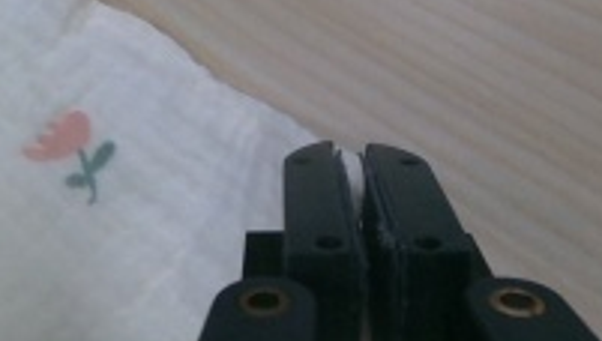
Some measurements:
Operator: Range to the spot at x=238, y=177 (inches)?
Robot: about 5.7 in
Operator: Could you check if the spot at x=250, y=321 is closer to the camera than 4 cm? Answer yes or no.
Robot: no
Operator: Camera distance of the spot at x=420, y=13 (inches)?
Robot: about 6.5 in
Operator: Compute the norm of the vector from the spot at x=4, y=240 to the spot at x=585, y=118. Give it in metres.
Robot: about 0.131 m
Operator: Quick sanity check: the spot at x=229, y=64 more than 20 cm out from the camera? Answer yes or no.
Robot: no
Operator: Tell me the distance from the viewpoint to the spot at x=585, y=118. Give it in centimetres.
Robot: about 14.0 cm
